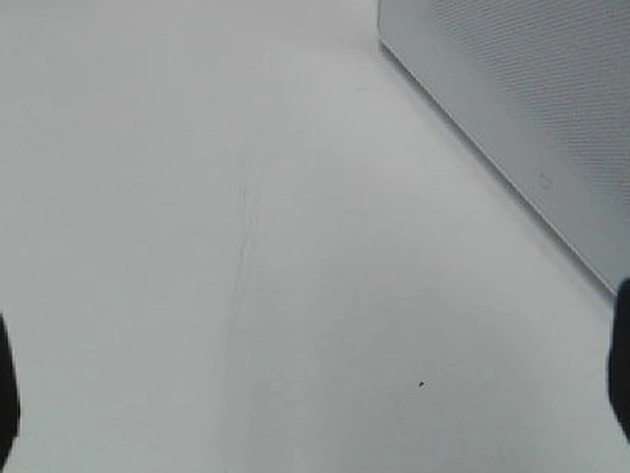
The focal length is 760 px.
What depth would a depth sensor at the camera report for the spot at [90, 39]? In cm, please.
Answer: 52.7cm.
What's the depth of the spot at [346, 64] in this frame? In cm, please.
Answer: 50.2cm.
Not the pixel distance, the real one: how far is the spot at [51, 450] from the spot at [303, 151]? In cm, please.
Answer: 20.9cm.
